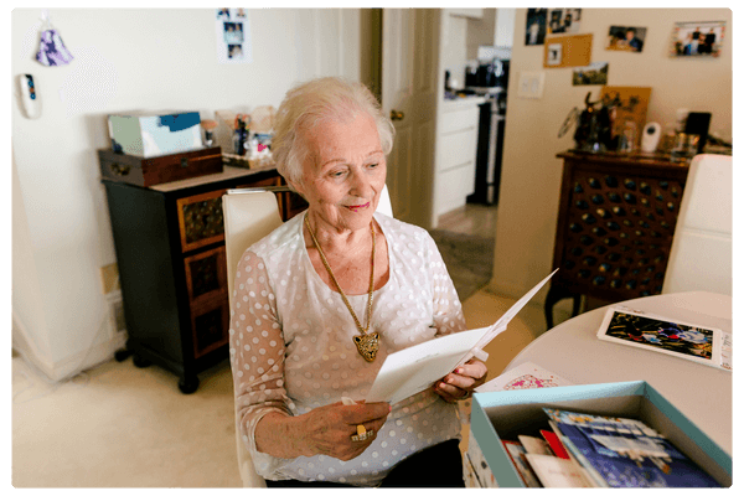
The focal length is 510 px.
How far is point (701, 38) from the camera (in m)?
2.168
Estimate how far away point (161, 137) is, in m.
2.010
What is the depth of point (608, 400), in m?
0.628
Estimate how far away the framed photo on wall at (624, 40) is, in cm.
232.0
